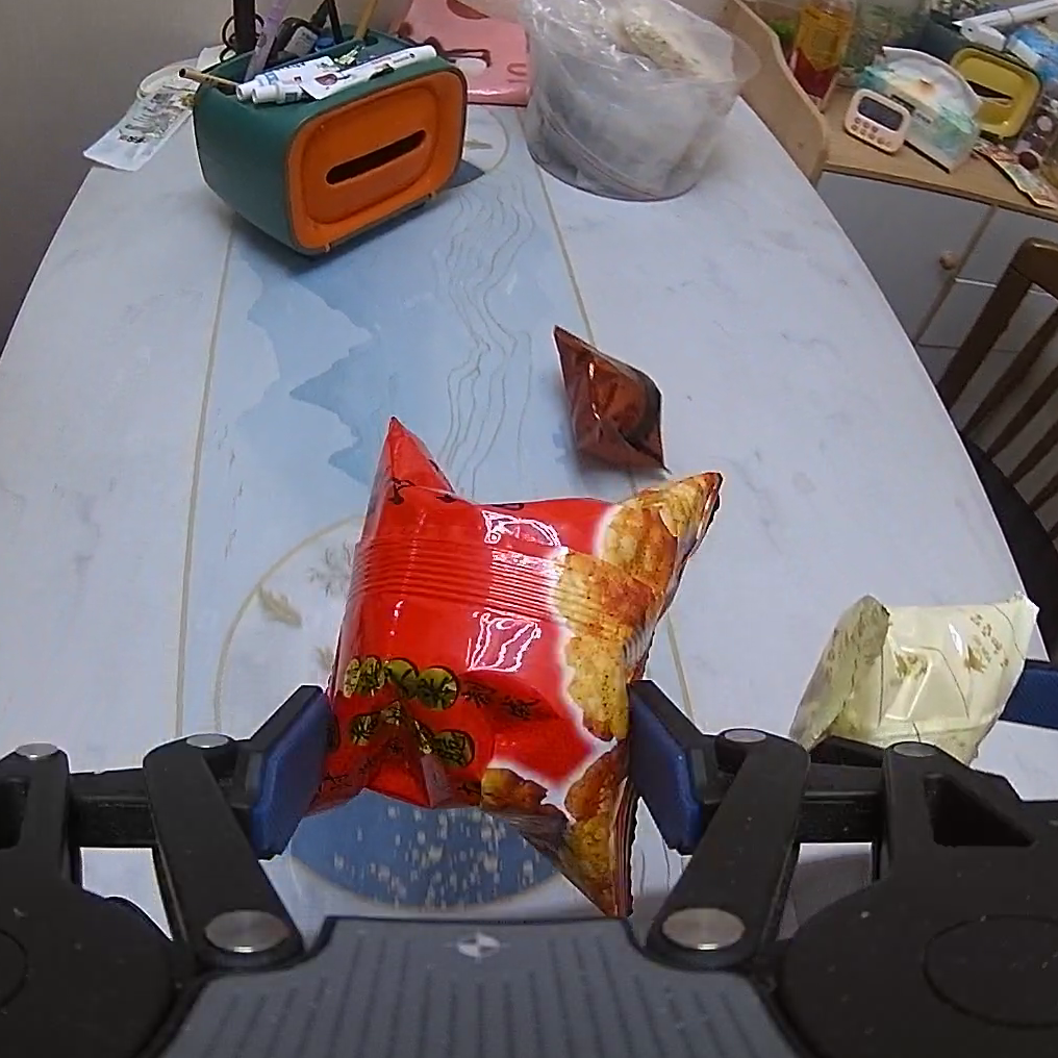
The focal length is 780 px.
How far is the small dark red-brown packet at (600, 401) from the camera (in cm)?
50.6
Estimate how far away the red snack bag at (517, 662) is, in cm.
14.3
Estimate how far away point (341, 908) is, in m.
0.363
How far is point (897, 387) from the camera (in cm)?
59.8
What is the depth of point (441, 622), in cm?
13.4
